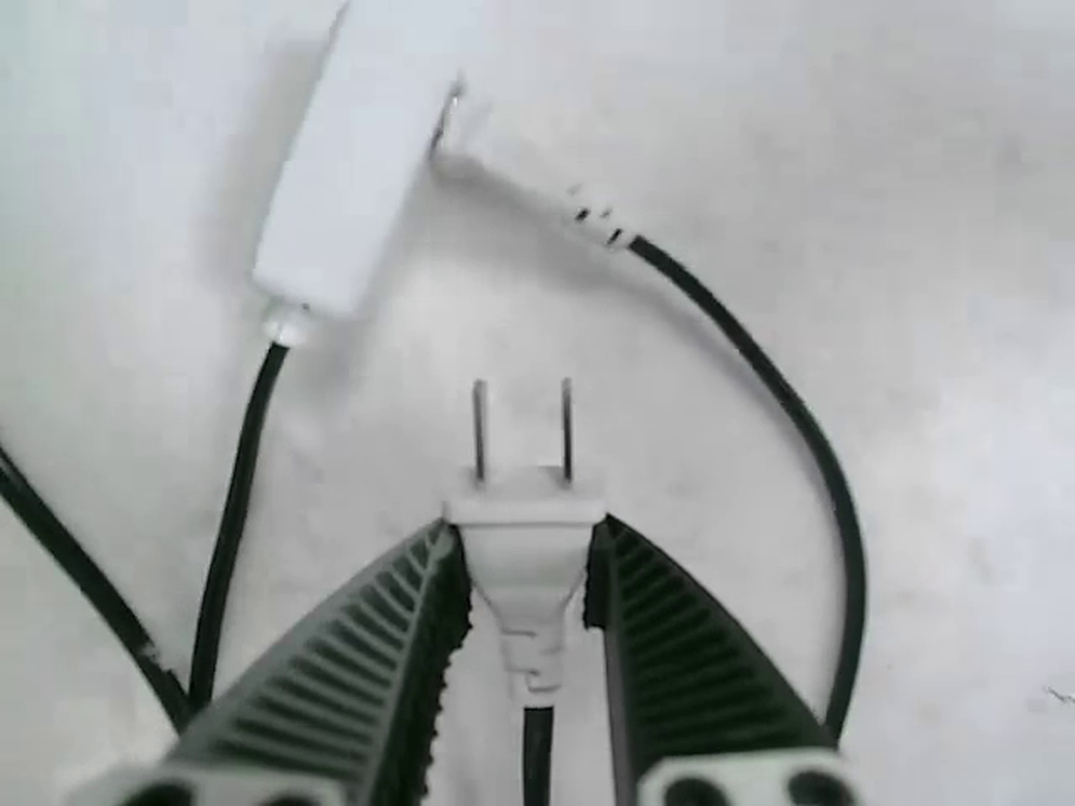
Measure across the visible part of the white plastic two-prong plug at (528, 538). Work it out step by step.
Actual span ≈ 2.3 cm
Endpoints: (445, 518), (587, 553)
Span in pixels = √((587 − 445)² + (553 − 518)²) = 146 px
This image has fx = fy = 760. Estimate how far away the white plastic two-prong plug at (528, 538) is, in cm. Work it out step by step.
Distance from the camera = focal length × actual span / span in pixels = 760 × 2.3 / 146 = 12.0 cm
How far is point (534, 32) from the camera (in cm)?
14.5
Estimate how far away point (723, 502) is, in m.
0.162
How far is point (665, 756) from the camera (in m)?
0.080
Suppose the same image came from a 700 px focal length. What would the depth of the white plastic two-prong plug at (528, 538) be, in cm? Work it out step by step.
Distance from the camera = focal length × actual span / span in pixels = 700 × 2.3 / 146 = 11.0 cm
